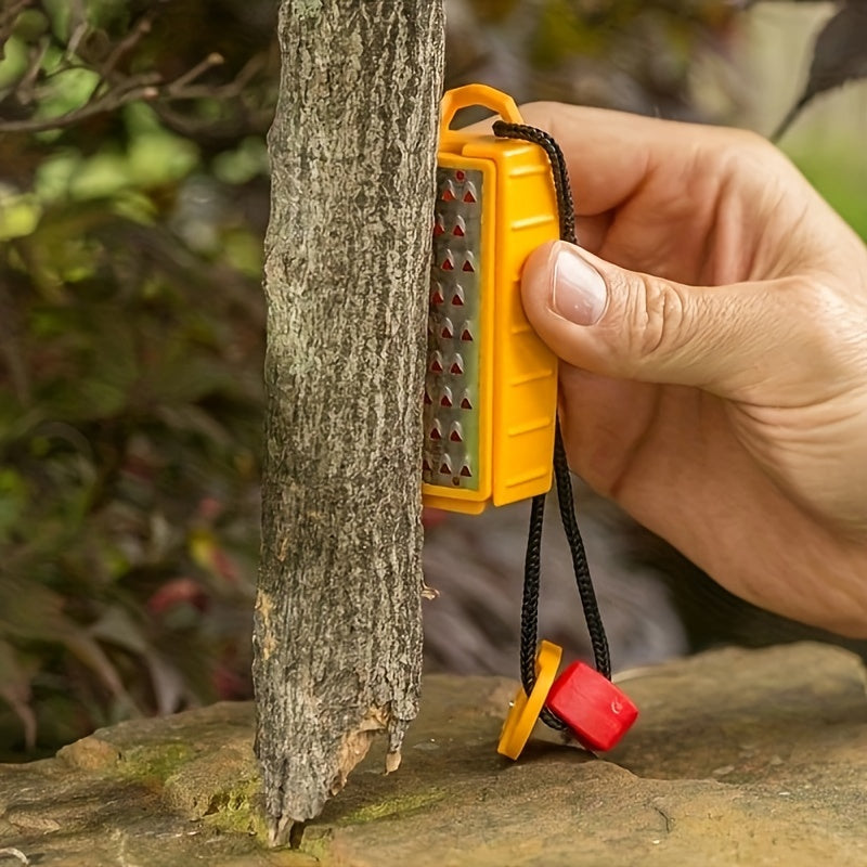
Euclidean the black cord lanyard at (x=559, y=476)–the yellow plastic ring at (x=530, y=703) - 4.5 cm
the metal grater plate tip-to-tip length - 5.9 cm
the red cord lock_width - 1.2 cm
the yellow plastic ring span - 2.4 cm
the yellow plastic tool at (x=487, y=319) to the metal grater plate at (x=454, y=334) dist - 0.7 cm
